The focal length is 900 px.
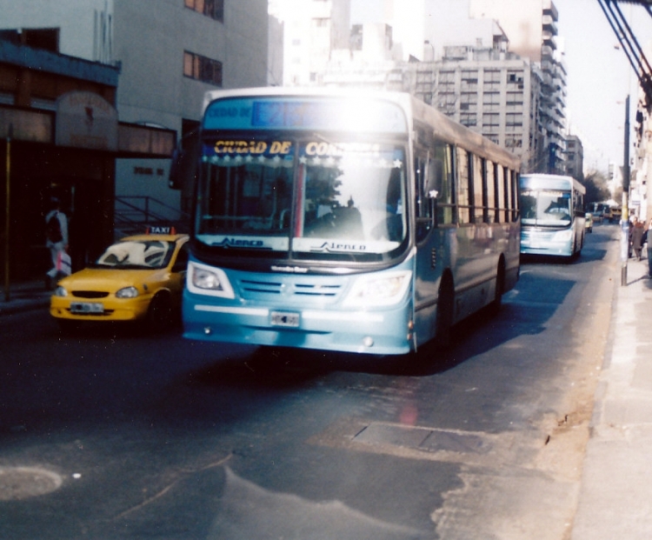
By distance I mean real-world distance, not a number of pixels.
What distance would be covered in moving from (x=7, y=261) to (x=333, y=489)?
41.3 ft

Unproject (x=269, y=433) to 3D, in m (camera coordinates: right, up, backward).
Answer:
(-0.44, -1.28, -7.07)

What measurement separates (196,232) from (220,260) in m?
0.45

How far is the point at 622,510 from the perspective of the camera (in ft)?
17.1

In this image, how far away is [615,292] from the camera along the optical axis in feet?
66.5

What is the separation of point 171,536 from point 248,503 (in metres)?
0.67

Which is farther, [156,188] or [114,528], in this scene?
[156,188]

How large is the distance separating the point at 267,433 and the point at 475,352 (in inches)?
204

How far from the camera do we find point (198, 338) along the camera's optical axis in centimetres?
932

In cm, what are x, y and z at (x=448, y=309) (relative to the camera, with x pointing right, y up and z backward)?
(150, -48, -1106)

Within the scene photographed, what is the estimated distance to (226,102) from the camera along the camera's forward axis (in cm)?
947

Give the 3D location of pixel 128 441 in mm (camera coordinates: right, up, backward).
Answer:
(-1471, -1274, -6691)

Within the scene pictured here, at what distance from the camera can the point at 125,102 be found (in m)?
34.1

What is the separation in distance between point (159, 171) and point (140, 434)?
30503 millimetres

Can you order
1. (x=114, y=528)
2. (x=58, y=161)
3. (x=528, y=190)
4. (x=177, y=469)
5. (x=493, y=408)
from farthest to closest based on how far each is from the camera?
(x=528, y=190) → (x=58, y=161) → (x=493, y=408) → (x=177, y=469) → (x=114, y=528)

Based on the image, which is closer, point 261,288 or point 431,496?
point 431,496

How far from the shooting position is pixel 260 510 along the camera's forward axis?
17.2 feet

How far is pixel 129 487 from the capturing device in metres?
5.62

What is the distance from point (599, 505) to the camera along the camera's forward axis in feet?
17.4

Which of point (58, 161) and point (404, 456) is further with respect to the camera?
point (58, 161)

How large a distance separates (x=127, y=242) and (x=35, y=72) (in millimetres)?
11451

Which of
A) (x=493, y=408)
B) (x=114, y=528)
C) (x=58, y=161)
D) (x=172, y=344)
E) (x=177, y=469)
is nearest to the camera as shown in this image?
(x=114, y=528)

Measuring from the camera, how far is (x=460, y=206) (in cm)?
1165
